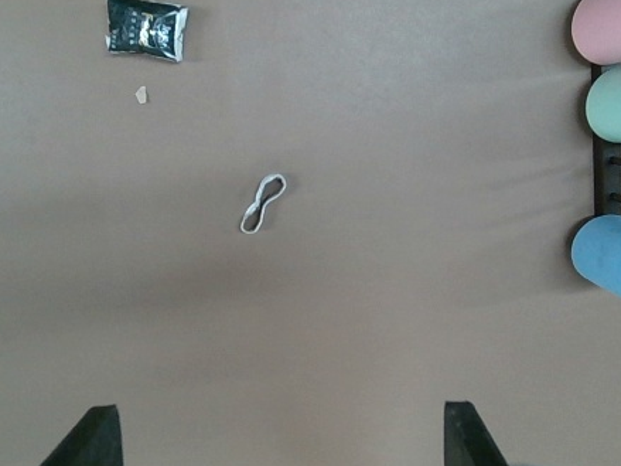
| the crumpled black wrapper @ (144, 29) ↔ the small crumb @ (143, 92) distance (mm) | 67 |
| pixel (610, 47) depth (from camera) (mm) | 526 |
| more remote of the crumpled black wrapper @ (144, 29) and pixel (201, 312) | pixel (201, 312) |
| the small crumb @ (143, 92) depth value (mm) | 574 |
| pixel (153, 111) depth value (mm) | 580 |
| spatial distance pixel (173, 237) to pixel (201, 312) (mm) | 93 |
